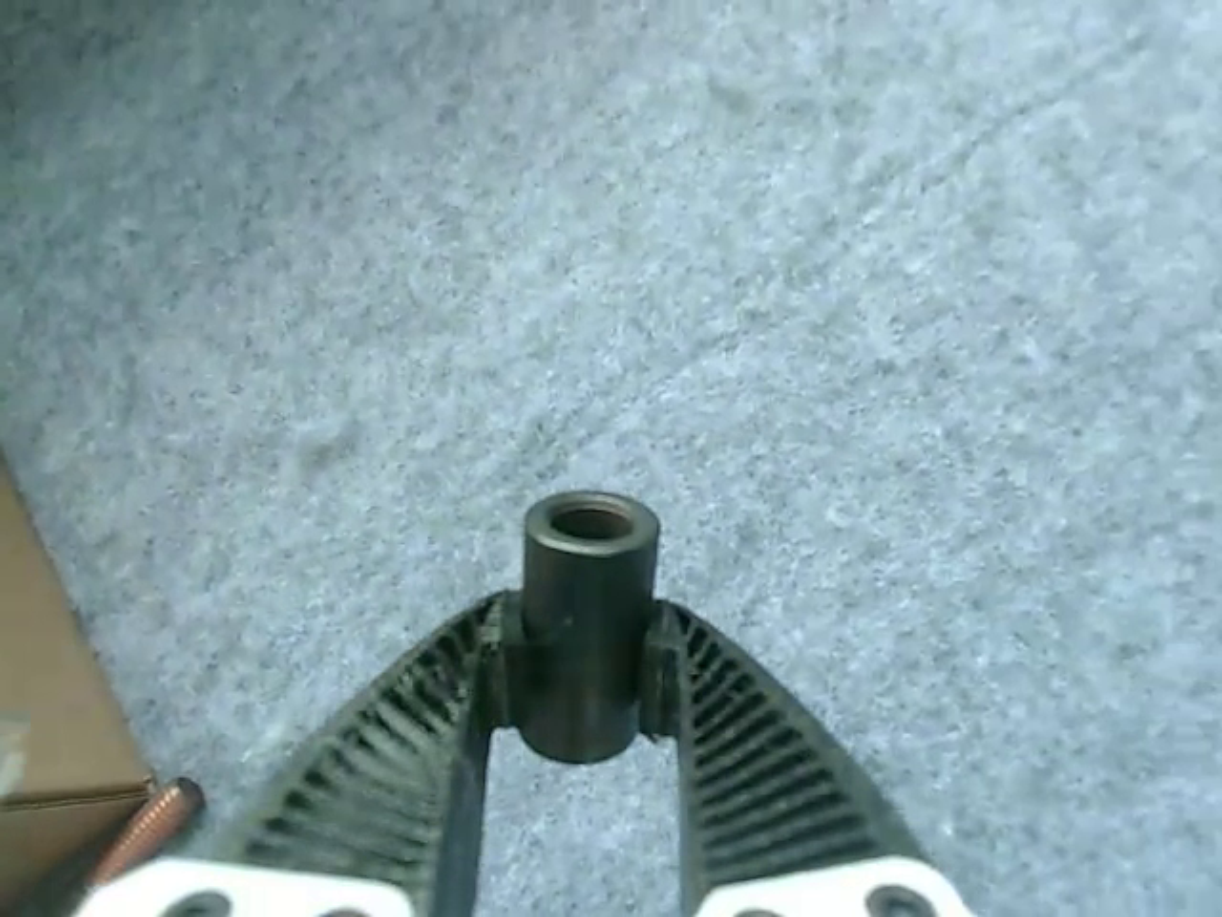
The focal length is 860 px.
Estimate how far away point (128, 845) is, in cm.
18.5
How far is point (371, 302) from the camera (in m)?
0.216
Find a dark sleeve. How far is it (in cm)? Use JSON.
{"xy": [589, 575], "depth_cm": 11.0}
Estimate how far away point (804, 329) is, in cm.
18.5
